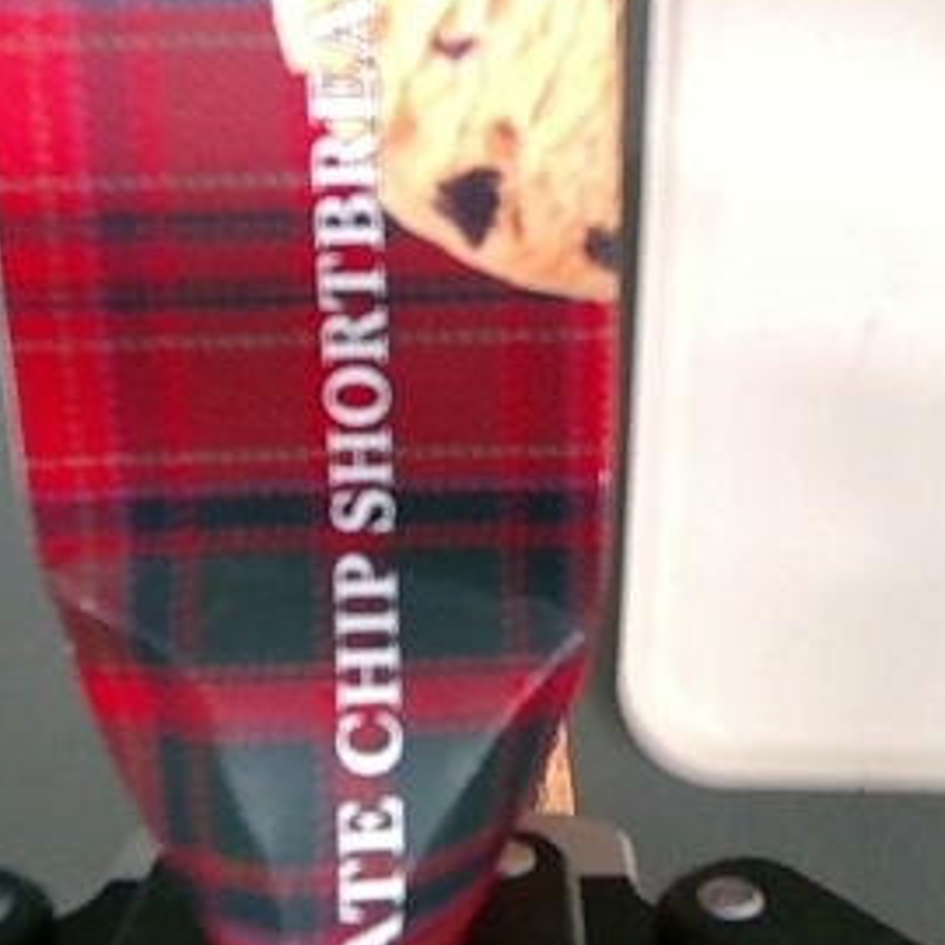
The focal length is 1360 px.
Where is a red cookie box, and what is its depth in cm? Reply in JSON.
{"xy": [299, 460], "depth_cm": 7.9}
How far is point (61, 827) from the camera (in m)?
0.432
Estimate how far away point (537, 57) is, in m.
0.076
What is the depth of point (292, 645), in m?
0.080
